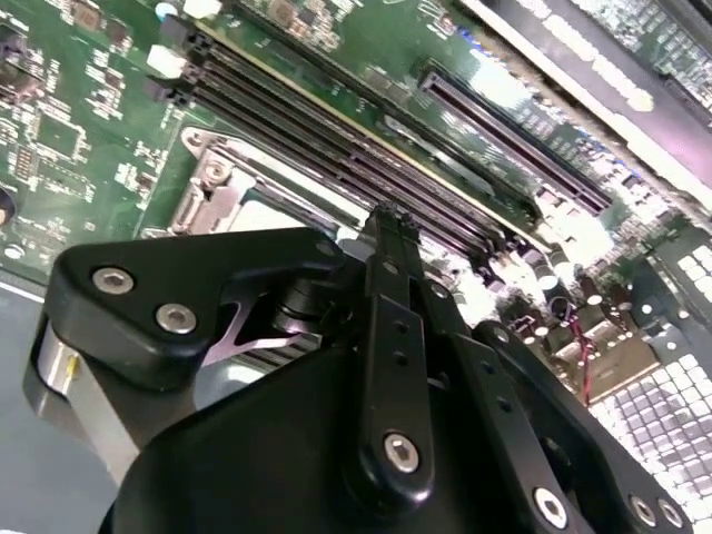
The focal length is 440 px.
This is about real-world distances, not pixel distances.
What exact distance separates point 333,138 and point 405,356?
104mm

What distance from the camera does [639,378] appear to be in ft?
0.637

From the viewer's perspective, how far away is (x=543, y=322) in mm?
215

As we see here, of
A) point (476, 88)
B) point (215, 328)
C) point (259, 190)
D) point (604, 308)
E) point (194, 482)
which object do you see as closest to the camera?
point (194, 482)

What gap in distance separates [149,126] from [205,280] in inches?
4.38

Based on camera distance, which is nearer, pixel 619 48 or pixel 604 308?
pixel 619 48

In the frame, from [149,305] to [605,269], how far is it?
7.82 inches

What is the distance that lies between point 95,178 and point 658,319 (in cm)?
24.7

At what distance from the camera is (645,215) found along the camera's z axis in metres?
0.184

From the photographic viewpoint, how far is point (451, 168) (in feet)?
0.495

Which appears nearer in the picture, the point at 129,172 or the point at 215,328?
the point at 215,328

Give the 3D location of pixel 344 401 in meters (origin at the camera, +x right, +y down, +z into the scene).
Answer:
(-0.002, 0.023, 0.076)

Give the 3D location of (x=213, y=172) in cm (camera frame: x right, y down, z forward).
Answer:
(-5.4, -3.5, 17.0)

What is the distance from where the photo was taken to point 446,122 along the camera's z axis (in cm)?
16.1

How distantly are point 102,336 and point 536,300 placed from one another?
19.6 centimetres

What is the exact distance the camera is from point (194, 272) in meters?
0.084

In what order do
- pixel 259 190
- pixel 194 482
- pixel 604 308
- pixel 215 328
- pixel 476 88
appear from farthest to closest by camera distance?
pixel 604 308 > pixel 259 190 > pixel 476 88 > pixel 215 328 > pixel 194 482

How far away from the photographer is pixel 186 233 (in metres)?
0.190

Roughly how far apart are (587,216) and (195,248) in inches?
6.40

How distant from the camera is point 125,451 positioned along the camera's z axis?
0.064 meters

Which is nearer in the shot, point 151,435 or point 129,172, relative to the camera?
point 151,435

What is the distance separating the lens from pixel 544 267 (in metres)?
0.200

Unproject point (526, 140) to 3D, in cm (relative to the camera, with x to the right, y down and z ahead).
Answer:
(6.1, -4.4, 15.5)
